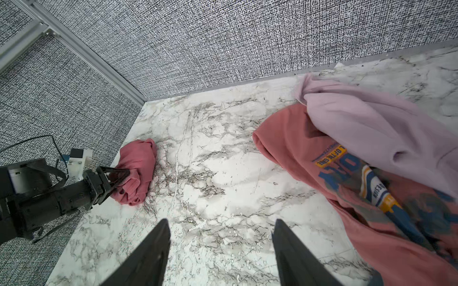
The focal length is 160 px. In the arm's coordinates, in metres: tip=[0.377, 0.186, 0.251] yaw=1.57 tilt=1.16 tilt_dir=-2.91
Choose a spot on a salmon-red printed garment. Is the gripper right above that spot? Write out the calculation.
Salmon-red printed garment: at (346, 178)
Where the gripper would land: (286, 251)
Error right in the image ~ 0.105 m
Error up in the image ~ 0.069 m
Image right, in the arm's axes = (cos(yaw), sin(yaw)) = (cos(1.57), sin(1.57)) = (0.001, 1.000)
Image up, in the arm's axes = (-sin(yaw), cos(yaw)) = (-1.000, 0.001)
Move = error right * image right + error up * image up = 0.105 * (0.001, 1.000) + 0.069 * (-1.000, 0.001) = (-0.069, 0.105) m
New position = tip + move = (0.377, 0.186) + (-0.069, 0.105) = (0.308, 0.291) m
Length of the move = sqrt((-0.069)**2 + 0.105**2) = 0.126 m
Lined up (within 0.02 m)? 0.126 >= 0.02, so no
